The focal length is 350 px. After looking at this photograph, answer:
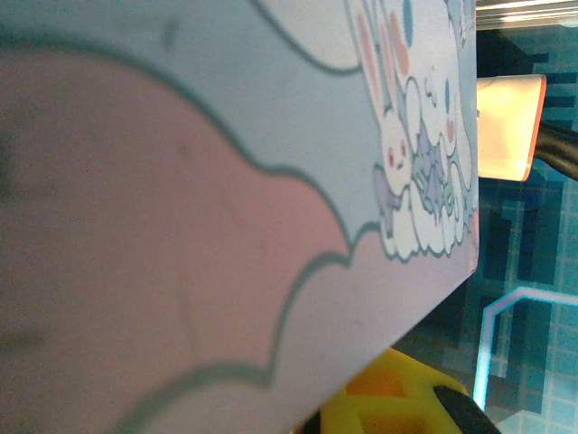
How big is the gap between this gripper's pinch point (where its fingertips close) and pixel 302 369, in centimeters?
4.6

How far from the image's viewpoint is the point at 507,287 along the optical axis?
1.924ft

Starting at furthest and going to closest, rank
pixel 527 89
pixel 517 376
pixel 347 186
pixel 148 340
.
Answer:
pixel 517 376, pixel 527 89, pixel 347 186, pixel 148 340

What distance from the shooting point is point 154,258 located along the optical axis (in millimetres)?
34

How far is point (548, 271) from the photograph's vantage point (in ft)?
1.868

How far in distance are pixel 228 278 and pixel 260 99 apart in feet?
0.073

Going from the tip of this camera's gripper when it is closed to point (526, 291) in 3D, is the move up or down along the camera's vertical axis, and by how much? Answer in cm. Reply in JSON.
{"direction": "down", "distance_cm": 9.0}

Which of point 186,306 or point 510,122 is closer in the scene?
point 186,306

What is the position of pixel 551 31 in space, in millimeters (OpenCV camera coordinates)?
(468, -330, 621)

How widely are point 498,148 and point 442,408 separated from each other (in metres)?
0.461

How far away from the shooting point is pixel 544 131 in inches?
18.44

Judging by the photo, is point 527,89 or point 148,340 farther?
point 527,89

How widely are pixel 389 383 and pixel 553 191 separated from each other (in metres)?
0.677

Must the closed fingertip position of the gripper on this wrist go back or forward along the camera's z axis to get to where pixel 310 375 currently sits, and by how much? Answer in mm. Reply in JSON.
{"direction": "back", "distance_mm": 43}

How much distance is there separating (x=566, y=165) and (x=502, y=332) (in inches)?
11.16

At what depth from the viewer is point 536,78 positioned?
410 millimetres

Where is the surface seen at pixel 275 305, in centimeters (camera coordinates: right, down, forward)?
(-0.2, 1.2, 4.6)

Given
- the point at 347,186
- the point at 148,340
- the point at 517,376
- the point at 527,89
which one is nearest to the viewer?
the point at 148,340

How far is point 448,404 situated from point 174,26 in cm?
6.5

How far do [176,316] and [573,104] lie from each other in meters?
0.772

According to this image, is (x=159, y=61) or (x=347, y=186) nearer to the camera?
(x=159, y=61)

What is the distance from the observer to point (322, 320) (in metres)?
0.052

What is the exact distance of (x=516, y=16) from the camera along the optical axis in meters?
0.625

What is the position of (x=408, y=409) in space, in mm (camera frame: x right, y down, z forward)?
(19, 31, 55)

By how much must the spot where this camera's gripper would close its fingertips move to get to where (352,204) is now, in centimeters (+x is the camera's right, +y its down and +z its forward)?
(0.9, -3.6, -3.4)

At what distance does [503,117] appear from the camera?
42.4cm

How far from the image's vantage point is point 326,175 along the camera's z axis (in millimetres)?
54
